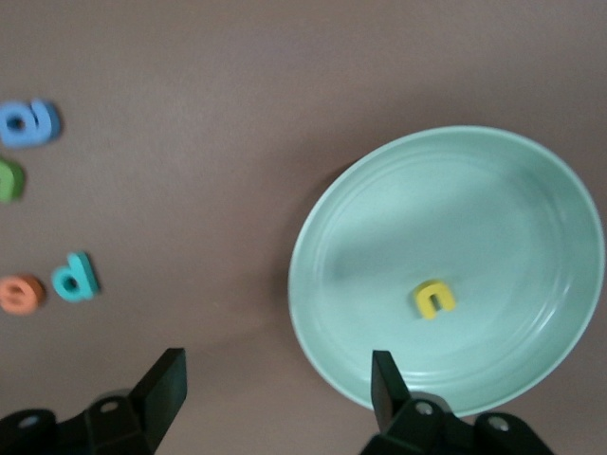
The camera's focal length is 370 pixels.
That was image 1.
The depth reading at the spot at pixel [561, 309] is 24.6 centimetres.
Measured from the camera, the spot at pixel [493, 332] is 26.2 centimetres away.
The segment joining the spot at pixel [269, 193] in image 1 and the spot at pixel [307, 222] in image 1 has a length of 4.0 centimetres.
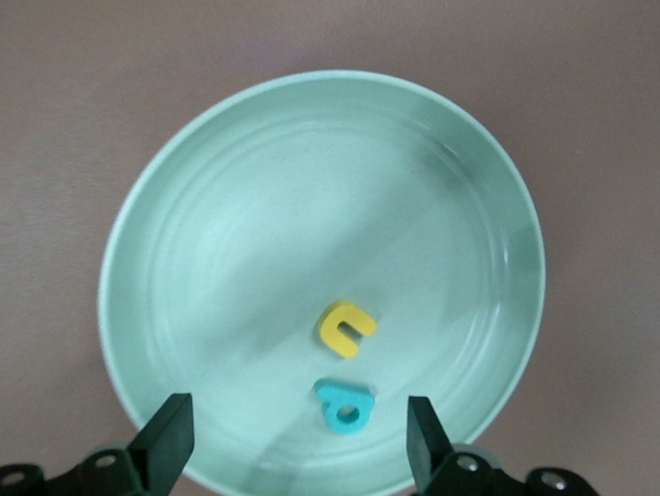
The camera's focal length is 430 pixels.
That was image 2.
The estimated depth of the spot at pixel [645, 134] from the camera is 23.3 centimetres.
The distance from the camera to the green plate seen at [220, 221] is 18.8 centimetres.
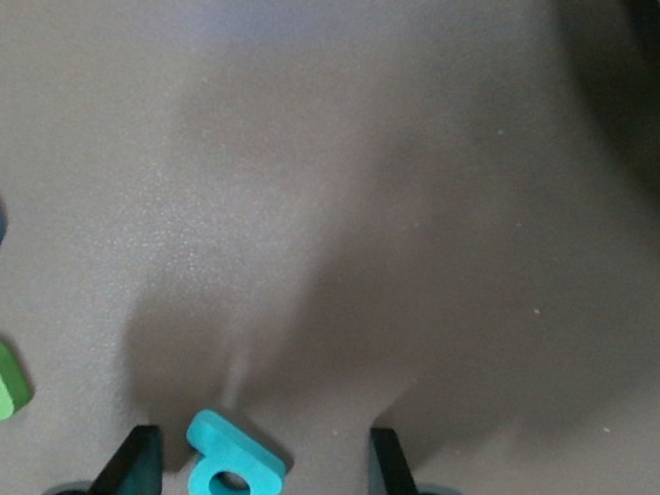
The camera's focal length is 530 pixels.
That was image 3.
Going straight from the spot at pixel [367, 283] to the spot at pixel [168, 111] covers 7.0 centimetres.
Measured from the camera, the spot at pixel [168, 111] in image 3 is 13.9 centimetres away.
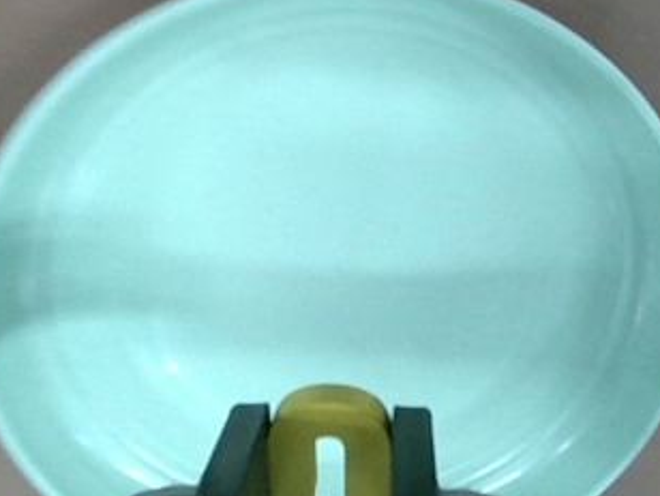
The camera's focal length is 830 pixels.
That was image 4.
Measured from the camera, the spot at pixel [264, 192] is 23.0 centimetres away.
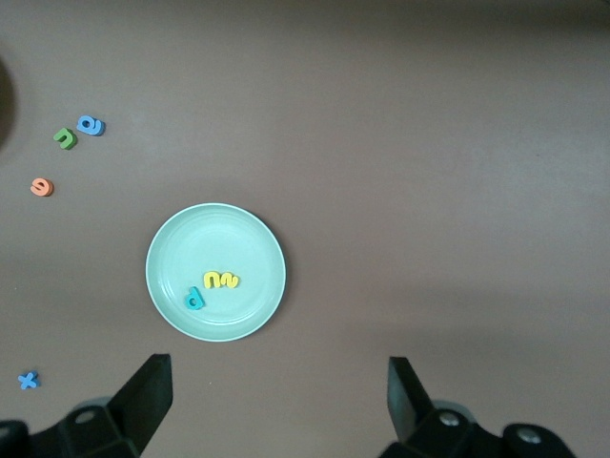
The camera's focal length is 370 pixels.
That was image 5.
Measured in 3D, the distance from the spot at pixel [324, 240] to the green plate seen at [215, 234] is 15.7 centimetres.
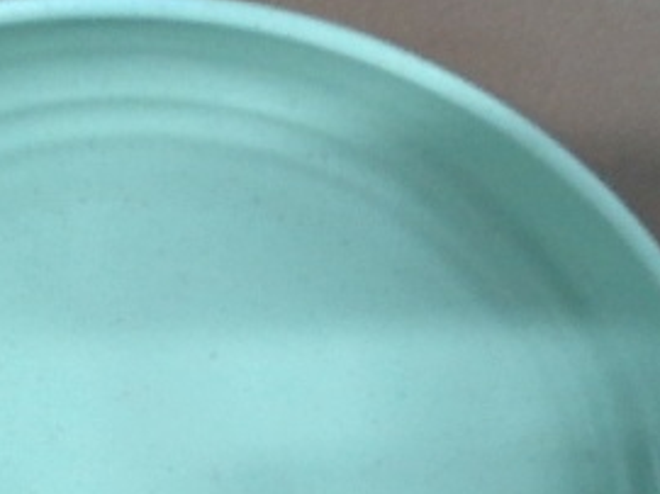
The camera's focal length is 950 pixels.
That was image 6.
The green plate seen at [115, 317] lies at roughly 15.0 centimetres from the camera.
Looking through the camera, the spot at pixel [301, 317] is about 15.4 centimetres away.
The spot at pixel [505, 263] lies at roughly 14.8 centimetres from the camera.
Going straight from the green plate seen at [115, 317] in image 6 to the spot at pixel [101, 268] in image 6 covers 0.8 centimetres.
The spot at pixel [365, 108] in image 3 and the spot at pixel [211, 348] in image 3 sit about 7.8 centimetres from each other.
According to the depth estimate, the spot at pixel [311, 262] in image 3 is 14.5 centimetres from the camera.
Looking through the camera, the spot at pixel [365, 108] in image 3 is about 13.8 centimetres away.
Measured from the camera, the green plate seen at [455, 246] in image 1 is 24.6 centimetres away.
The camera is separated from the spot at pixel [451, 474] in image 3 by 15.4 centimetres.
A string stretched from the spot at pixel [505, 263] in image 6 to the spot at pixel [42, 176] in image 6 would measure 7.2 centimetres.
